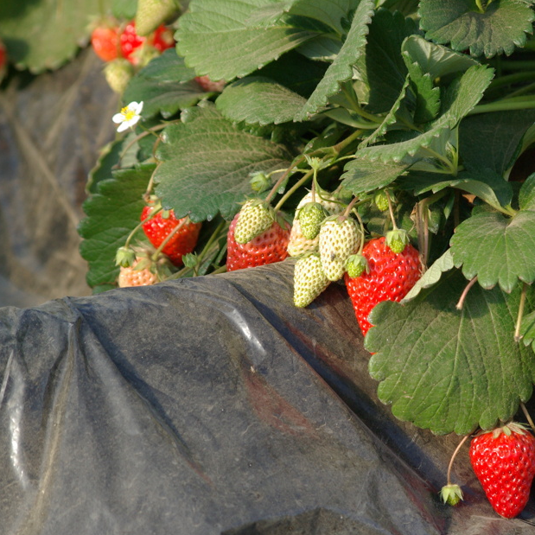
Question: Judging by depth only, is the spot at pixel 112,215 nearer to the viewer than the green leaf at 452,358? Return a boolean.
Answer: False

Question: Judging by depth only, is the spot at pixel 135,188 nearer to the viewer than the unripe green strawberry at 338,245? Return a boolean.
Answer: False

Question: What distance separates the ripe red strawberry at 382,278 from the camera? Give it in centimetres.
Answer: Around 45.3 centimetres.

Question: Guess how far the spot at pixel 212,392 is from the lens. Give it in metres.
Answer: The camera is 0.432 metres from the spot at pixel 212,392.

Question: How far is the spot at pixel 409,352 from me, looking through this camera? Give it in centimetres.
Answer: Roughly 45.4 centimetres from the viewpoint.

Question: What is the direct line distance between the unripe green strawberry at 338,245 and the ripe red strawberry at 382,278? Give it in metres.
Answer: roughly 0.023 metres

